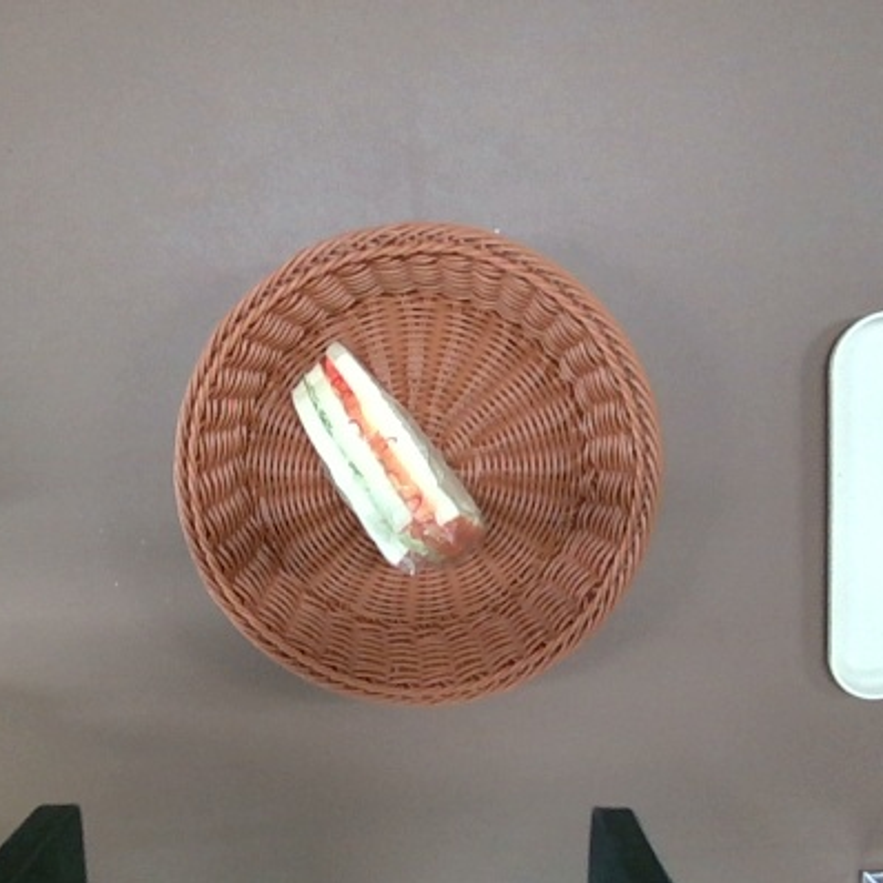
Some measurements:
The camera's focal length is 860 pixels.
**Question:** Would you say the basket is wider than 40 centimeters?
**Answer:** no

**Question:** Give an estimate of the distance between the sandwich seen at (384, 464) and the basket seen at (580, 444).
**Answer:** 15 centimeters

